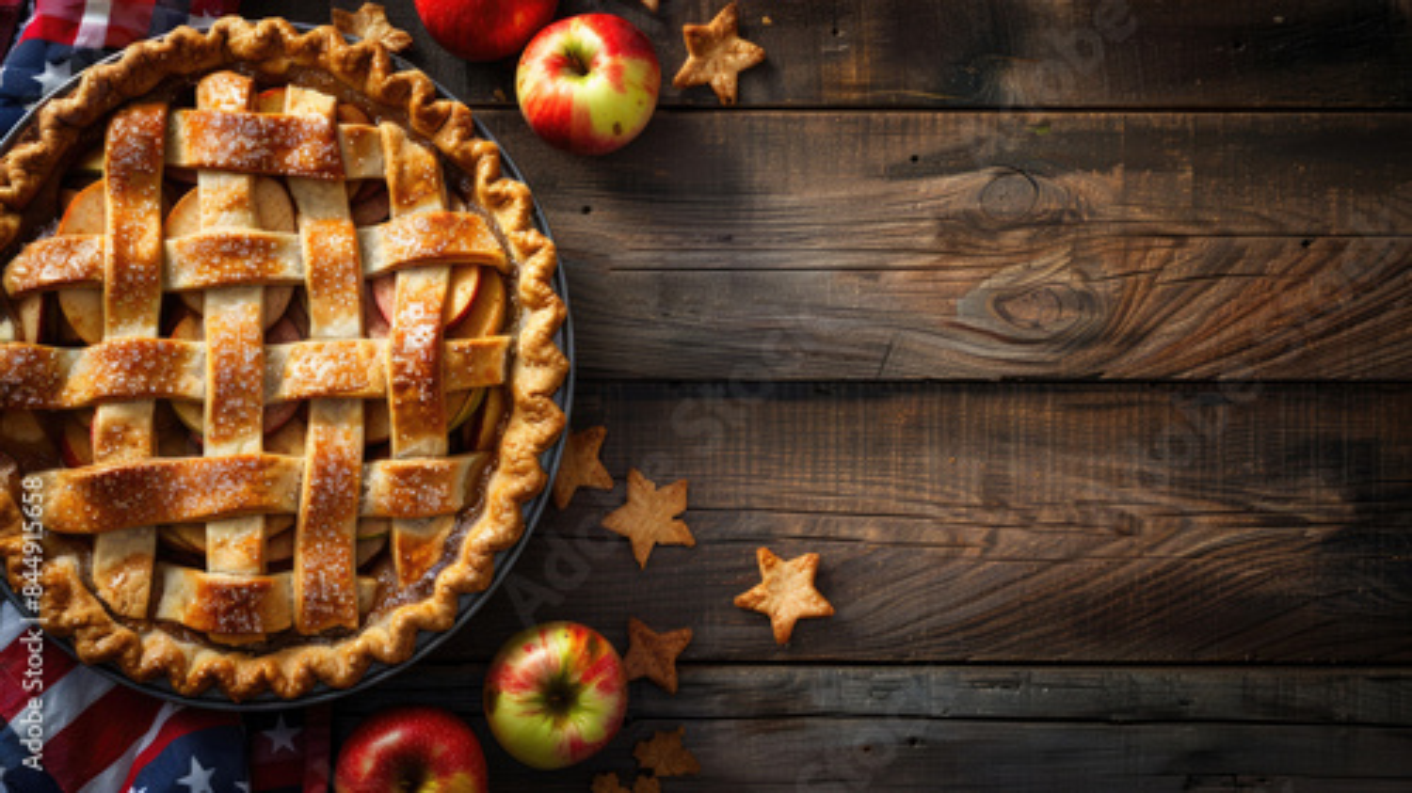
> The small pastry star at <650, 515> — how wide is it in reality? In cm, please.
4.1 cm
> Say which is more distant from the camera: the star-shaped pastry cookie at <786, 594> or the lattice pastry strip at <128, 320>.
the star-shaped pastry cookie
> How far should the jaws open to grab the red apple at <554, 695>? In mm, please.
71 mm
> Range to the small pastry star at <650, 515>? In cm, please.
68.8 cm
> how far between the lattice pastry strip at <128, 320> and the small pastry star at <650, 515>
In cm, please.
26.3 cm
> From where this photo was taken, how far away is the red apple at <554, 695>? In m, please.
0.645 m
